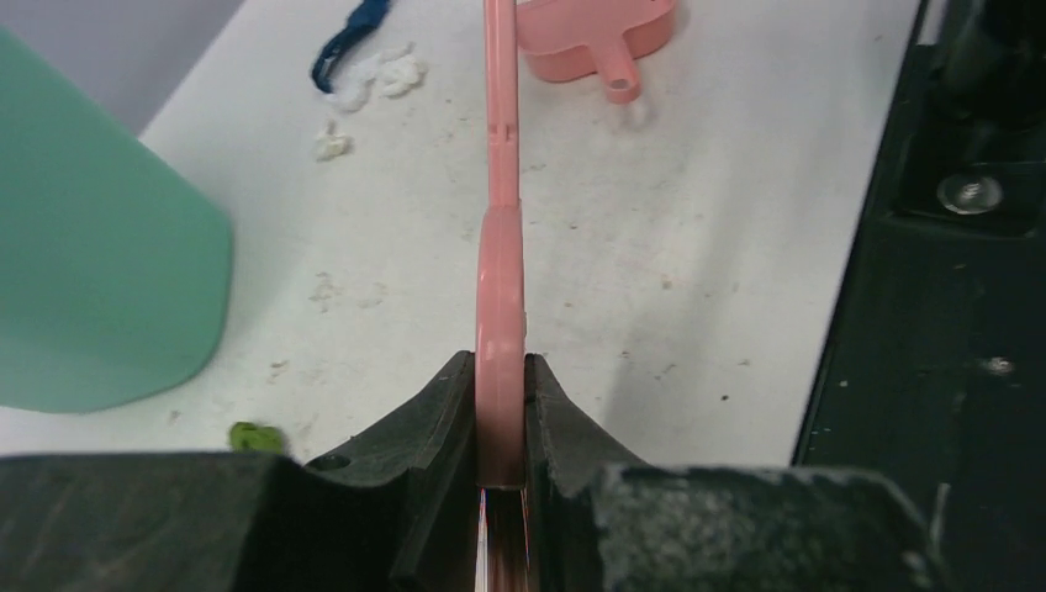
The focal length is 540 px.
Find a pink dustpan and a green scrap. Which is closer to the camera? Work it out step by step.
Pink dustpan: pixel (582, 36), depth ≈ 42.7 cm
Green scrap: pixel (252, 438), depth ≈ 36.4 cm
Compare the depths: 36.4 < 42.7
Answer: green scrap
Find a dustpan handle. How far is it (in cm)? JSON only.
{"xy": [498, 292], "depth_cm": 11.6}
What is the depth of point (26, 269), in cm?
29.3
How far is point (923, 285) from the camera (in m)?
0.310
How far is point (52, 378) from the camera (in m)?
0.355
